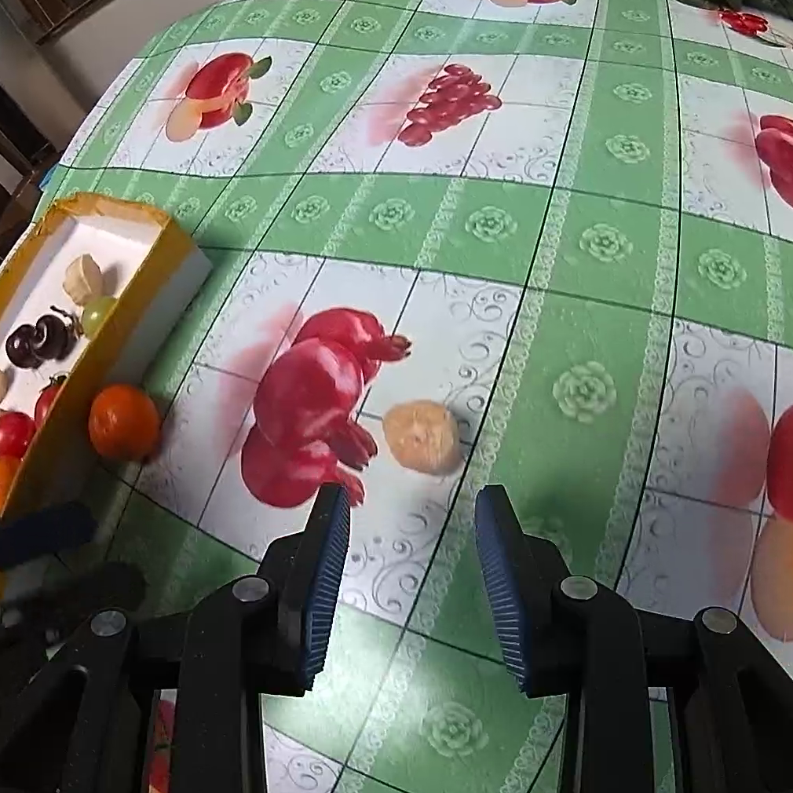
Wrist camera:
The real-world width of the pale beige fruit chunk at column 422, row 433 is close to 2.3 centimetres.
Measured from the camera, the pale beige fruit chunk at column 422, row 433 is 15.4 centimetres away.
